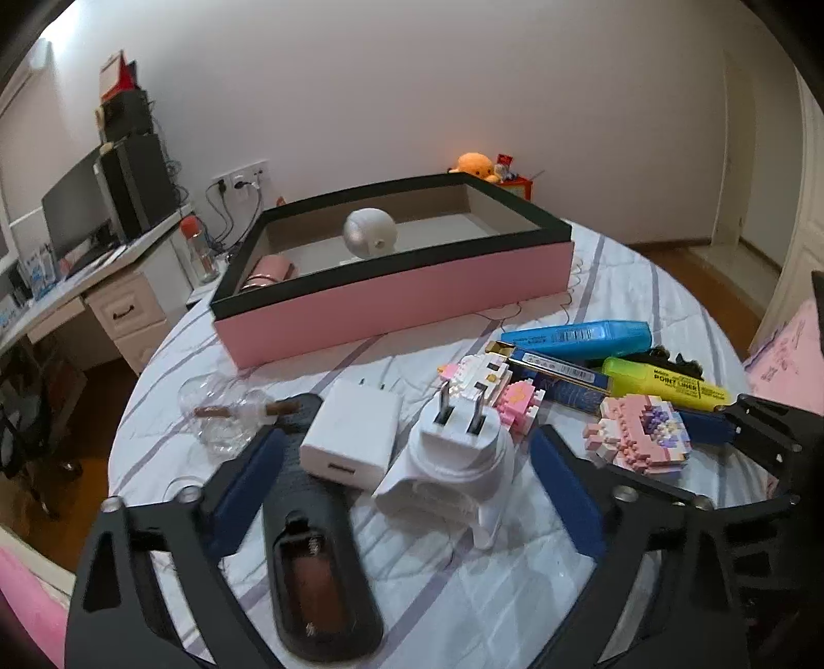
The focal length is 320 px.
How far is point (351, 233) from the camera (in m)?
0.236
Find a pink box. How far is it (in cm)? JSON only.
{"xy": [473, 247], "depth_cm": 20.8}
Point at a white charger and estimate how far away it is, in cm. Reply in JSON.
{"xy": [347, 444], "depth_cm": 13.3}
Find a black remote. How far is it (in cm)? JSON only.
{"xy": [322, 547], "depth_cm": 11.0}
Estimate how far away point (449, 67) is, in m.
0.945
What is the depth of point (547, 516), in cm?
11.7
